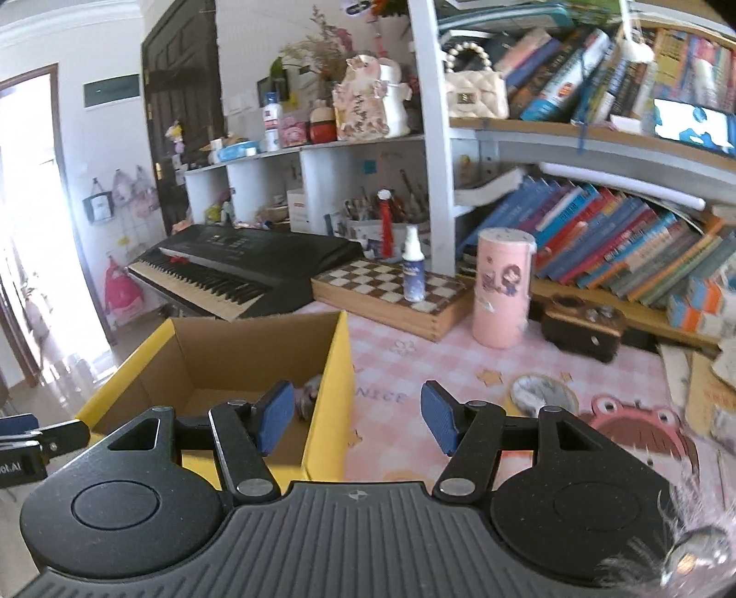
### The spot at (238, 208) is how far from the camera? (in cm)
Looks like 114.0 centimetres.

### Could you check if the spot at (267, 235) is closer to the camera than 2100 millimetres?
yes

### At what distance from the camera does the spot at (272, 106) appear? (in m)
0.875 metres or so.

